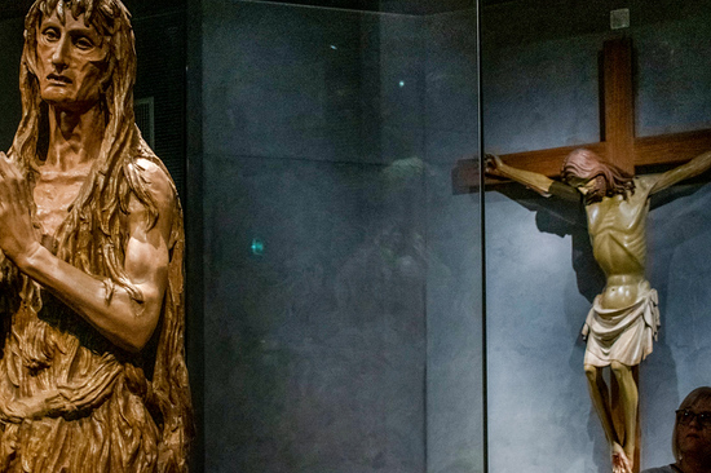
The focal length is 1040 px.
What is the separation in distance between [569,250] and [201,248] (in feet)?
3.98

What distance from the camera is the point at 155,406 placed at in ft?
7.13

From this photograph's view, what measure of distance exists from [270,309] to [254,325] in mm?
66

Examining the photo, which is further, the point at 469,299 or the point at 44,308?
the point at 469,299

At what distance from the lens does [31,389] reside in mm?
2107

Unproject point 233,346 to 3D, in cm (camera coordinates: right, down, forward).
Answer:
(-35, 32, 299)

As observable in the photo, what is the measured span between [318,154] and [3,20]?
0.98 metres

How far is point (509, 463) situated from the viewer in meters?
3.36

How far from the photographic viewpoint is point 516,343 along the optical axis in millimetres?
3412

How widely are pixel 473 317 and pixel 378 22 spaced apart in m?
0.90

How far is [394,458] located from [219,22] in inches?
53.2

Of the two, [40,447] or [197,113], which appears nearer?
[40,447]

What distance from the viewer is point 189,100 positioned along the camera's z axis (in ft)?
9.69

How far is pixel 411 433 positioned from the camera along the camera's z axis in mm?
2997

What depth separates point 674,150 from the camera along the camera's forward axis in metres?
3.20

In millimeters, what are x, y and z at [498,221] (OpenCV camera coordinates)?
(474, -50, 3465)

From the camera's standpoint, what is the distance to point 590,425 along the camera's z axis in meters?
3.31

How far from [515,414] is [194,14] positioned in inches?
63.3

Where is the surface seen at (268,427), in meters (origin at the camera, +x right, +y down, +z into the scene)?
(-0.25, 0.55, 3.00)

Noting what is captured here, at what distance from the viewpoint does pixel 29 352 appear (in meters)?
2.11

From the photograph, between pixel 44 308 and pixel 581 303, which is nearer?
pixel 44 308
